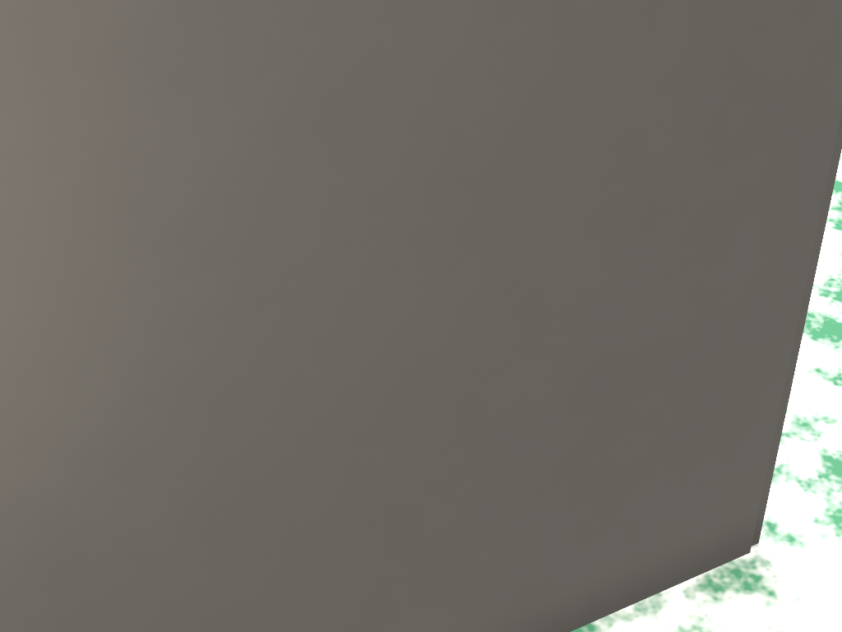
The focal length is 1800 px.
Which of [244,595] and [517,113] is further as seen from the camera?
[244,595]

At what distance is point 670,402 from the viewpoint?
34.72 inches

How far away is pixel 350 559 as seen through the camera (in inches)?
32.44

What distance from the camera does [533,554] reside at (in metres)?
0.90

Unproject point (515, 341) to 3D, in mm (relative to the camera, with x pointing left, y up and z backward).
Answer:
(-42, -11, -795)

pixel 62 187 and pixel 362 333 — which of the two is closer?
pixel 62 187

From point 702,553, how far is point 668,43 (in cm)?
34.6

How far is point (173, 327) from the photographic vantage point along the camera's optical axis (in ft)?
2.25

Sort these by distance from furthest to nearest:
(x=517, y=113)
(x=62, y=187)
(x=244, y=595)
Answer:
(x=244, y=595) → (x=517, y=113) → (x=62, y=187)

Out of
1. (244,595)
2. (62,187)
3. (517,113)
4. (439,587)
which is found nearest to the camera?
(62,187)

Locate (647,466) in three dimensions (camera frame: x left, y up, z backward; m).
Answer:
(-0.114, -0.075, -0.903)

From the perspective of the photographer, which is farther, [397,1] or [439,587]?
[439,587]

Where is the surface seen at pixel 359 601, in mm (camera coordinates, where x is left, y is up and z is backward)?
(29, -135, -846)

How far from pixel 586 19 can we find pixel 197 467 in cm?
24.0

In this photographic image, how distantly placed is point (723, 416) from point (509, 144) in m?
0.25

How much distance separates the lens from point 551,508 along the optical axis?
0.88m

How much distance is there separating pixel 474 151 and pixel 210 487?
0.585 feet

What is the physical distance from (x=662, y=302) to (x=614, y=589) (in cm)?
19.4

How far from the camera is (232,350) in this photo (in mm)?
709

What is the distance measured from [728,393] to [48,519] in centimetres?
36.1

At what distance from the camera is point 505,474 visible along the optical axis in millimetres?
847

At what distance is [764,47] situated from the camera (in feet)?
2.52

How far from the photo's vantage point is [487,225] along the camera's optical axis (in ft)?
2.44
